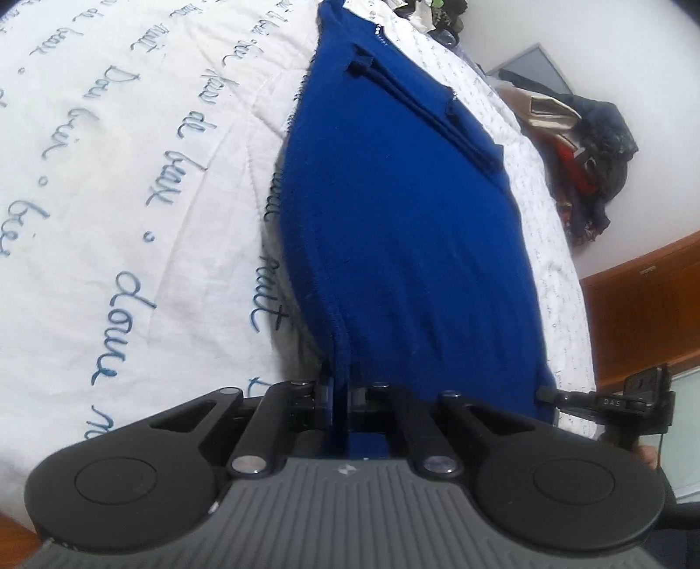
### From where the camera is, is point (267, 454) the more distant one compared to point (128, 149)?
No.

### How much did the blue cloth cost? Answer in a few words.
Can't tell from the photo.

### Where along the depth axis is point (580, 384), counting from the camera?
494 mm.

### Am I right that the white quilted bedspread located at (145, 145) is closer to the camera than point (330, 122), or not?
Yes.

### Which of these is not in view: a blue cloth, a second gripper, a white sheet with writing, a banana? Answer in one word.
Banana

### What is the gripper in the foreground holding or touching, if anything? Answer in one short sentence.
It is gripping the edge of a piece of blue fabric.

